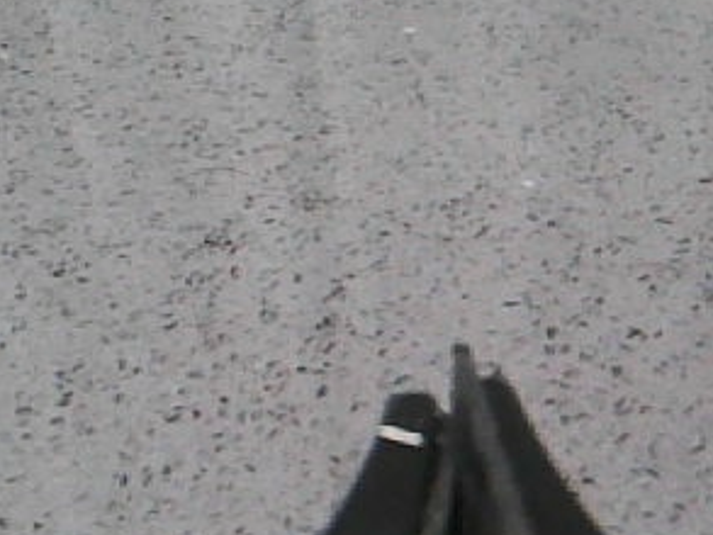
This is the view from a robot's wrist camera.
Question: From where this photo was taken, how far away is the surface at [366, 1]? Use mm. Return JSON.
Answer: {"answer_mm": 334}

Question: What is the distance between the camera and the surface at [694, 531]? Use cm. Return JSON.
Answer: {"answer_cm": 18.1}

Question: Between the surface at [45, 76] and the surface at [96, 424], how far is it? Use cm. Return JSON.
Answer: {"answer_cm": 13.1}

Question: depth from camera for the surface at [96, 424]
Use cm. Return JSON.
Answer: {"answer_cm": 20.8}

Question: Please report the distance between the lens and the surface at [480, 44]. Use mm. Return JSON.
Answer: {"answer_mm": 308}

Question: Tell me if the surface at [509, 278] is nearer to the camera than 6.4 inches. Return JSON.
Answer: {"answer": false}

